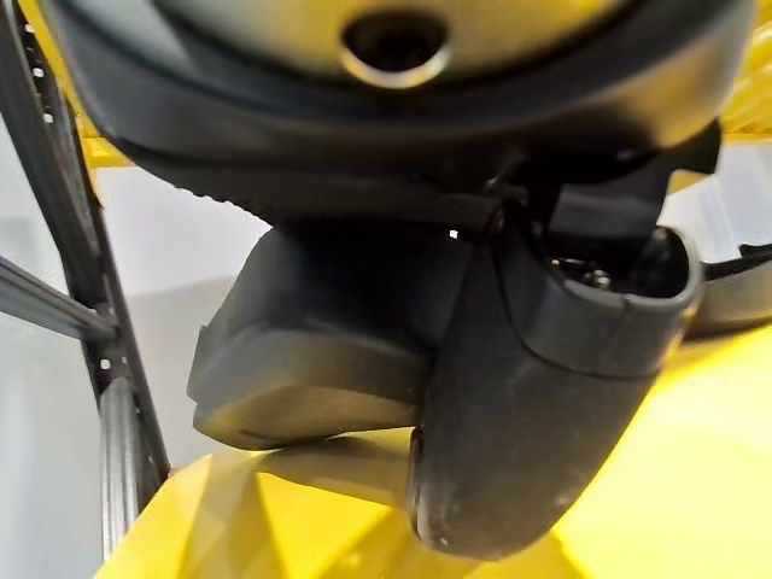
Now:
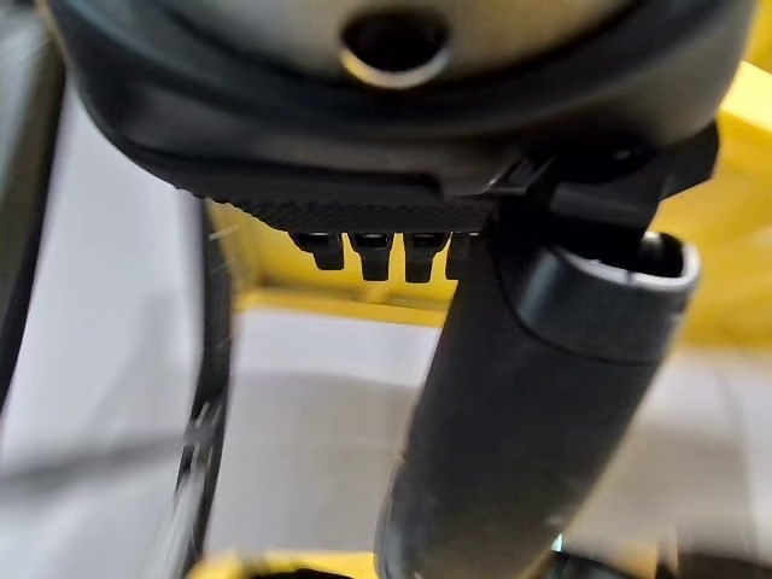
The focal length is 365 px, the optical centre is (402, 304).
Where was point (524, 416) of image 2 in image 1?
on the gripper
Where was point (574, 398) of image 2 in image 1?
on the gripper
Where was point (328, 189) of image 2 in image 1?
on the gripper
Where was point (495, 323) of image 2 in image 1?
on the gripper
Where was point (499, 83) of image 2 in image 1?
on the gripper
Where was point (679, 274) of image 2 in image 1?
on the gripper
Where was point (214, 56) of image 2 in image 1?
on the gripper
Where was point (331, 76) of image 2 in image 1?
on the gripper
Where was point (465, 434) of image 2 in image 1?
on the gripper
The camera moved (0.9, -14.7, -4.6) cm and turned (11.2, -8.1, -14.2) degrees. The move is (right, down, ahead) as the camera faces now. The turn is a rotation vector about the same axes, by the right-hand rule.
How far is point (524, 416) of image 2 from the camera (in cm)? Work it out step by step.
Same point in image 1: it moves with the camera, so can't triangulate
Depth: about 6.6 cm
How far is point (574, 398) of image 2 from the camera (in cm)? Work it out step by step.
Same point in image 1: it moves with the camera, so can't triangulate
Depth: about 6.3 cm
